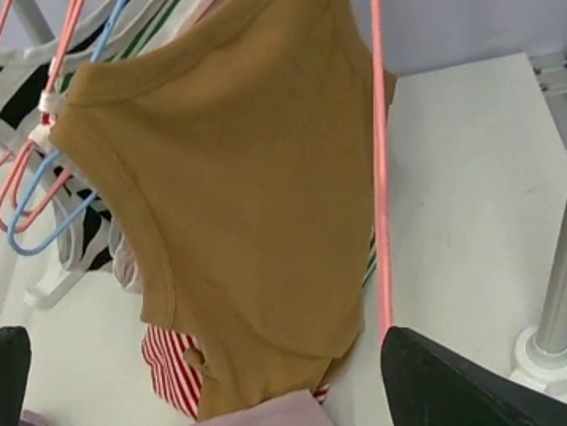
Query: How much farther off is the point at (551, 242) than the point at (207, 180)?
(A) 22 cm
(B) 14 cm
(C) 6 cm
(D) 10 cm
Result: A
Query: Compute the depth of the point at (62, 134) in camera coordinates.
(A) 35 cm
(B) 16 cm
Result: A
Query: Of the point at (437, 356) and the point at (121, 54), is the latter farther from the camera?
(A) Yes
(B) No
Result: A
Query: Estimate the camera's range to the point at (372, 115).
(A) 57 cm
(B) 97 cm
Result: A
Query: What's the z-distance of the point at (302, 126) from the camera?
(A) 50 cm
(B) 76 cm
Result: A
